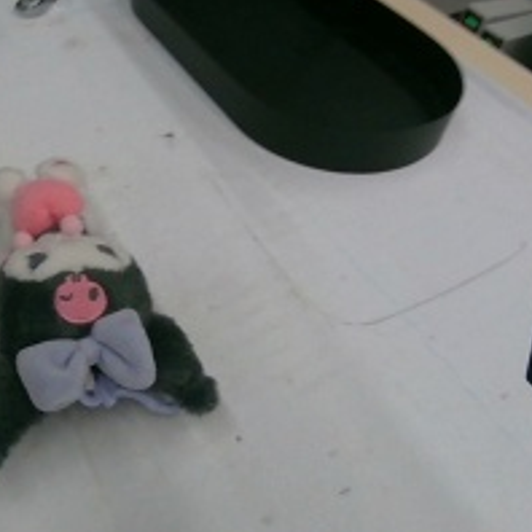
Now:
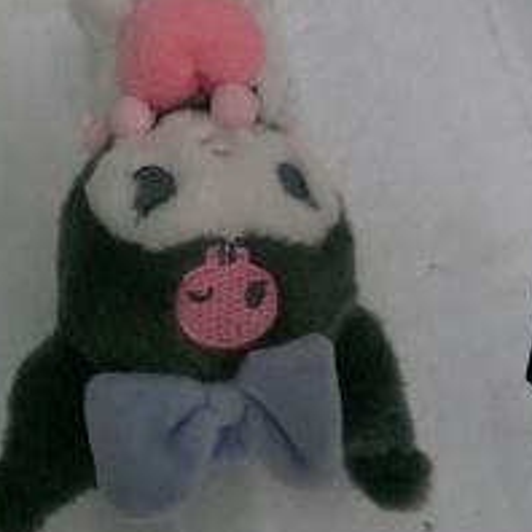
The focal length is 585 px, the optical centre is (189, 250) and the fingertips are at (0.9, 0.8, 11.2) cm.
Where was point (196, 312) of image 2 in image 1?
[65, 305]
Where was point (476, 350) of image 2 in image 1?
[244, 342]
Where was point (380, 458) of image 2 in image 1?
[186, 382]
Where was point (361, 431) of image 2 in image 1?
[170, 365]
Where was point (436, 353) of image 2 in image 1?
[222, 348]
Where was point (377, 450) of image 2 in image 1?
[182, 377]
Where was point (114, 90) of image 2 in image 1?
[11, 231]
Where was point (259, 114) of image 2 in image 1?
[85, 228]
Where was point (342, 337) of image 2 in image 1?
[150, 323]
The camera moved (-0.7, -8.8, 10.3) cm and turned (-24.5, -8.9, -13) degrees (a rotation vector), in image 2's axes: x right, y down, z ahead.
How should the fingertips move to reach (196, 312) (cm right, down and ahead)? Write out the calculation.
Match in image 1: (65, 305)
Lens distortion: small
Without the rotation = (65, 305) rotated by (24.5, 8.9, 13) degrees = (174, 30)
Disparity in y = 30 - 312 = -282 px
Pixels from centre = 30 - 250 = -220 px
Depth = (focal length · move down - pixels from centre · move ahead) / disparity = (585 · (-8.8) - (-220) · 10.3) / (-282) = (-5148 - (-2266)) / (-282) = -2882 / (-282) = 10.2 cm
Right of the camera = (x - centre x) · depth / focal length = (196 - 189) · 10.2 / 585 = 0.1 cm
Down from the camera = (y - centre y) · depth / focal length = (312 - 250) · 10.2 / 585 = 1.1 cm
Offset = (right, down, depth) - fingertips = (0.1, 1.1, 10.2) - (0.9, 0.8, 11.2) = (-0.8, 0.3, -1.0) cm
Between the fingers? yes
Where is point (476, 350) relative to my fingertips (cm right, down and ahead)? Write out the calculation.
Match in image 1: (244, 342)
Lens distortion: small
Without the rotation = (244, 342) rotated by (24.5, 8.9, 13) degrees = (347, 110)
Disparity in y = 110 - 350 = -240 px
Pixels from centre = 110 - 250 = -140 px
Depth = (focal length · move down - pixels from centre · move ahead) / disparity = (585 · (-8.8) - (-140) · 10.3) / (-240) = (-5148 - (-1442)) / (-240) = -3706 / (-240) = 15.4 cm
Right of the camera = (x - centre x) · depth / focal length = (476 - 189) · 15.4 / 585 = 7.6 cm
Down from the camera = (y - centre y) · depth / focal length = (350 - 250) · 15.4 / 585 = 2.6 cm
Offset = (right, down, depth) - fingertips = (7.6, 2.6, 15.4) - (0.9, 0.8, 11.2) = (6.7, 1.8, 4.2) cm
Between the fingers? no
